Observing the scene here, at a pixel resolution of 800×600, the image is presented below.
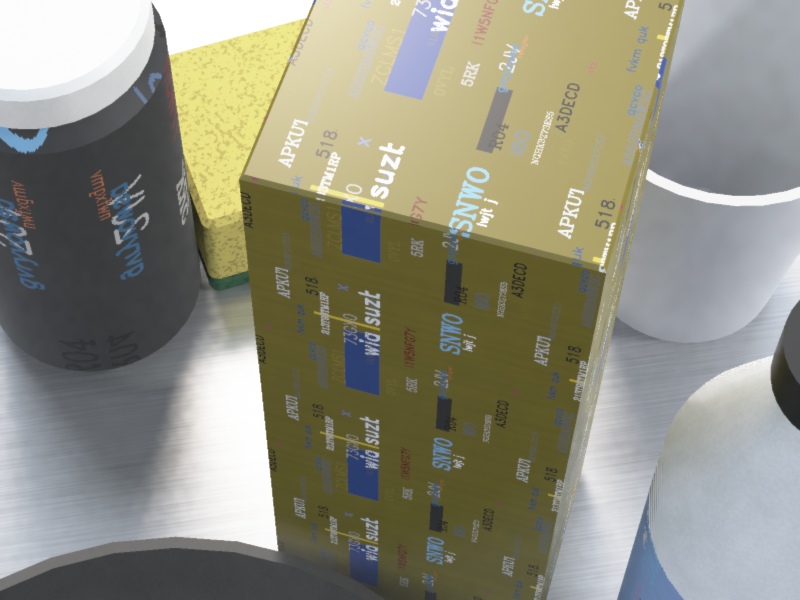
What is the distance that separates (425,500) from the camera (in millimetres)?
427

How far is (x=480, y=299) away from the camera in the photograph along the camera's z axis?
13.64 inches

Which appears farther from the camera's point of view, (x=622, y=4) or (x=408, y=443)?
(x=408, y=443)

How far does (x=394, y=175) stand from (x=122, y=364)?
0.234 meters

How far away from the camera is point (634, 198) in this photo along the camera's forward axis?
1.228ft

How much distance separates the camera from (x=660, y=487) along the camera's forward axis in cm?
39.6

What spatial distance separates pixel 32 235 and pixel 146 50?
6.3 centimetres

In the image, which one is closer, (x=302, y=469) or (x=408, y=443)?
(x=408, y=443)

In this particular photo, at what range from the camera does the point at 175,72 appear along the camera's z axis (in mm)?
570

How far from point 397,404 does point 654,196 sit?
12.9 cm

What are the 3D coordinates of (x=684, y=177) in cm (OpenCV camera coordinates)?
(8.9, -3.8, 58.9)

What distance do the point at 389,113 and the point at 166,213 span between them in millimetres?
178

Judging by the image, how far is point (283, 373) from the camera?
39.5 centimetres

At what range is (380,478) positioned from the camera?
424mm

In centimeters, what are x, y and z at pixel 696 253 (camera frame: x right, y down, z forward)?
(8.0, -1.3, 50.9)

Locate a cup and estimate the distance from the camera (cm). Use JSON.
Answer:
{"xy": [724, 149], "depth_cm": 57.6}

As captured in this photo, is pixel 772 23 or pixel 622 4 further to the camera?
pixel 772 23

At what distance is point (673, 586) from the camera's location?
0.405 m
